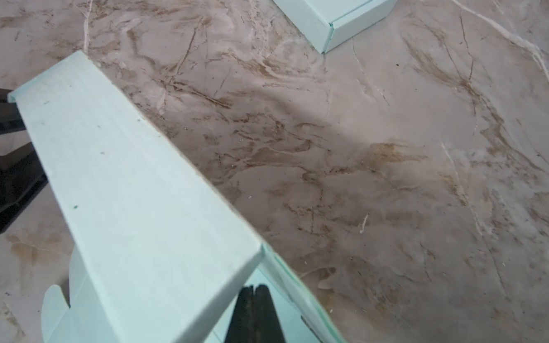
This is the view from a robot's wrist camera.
Operator: At what distance from the camera does the spot at pixel column 143, row 213 appear?
Robot: 84mm.
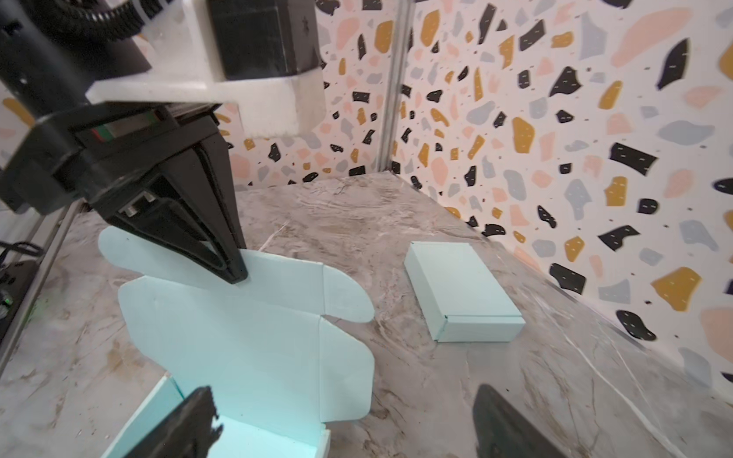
Operator: At what distance from the camera does the spot at pixel column 254, row 119 appear?
Robot: 109mm.
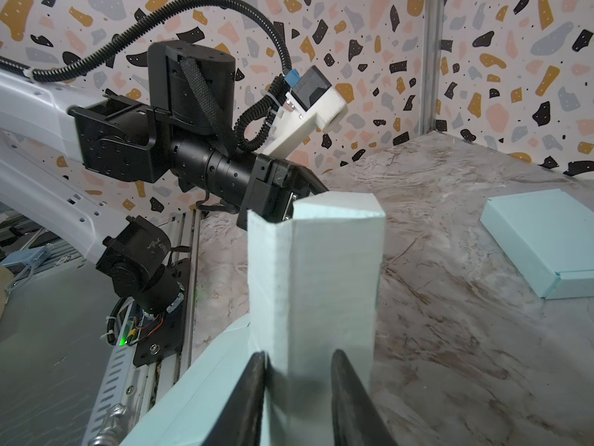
Operator: At what distance from the camera does the spot at pixel column 461, row 167 appear?
Robot: 555mm.
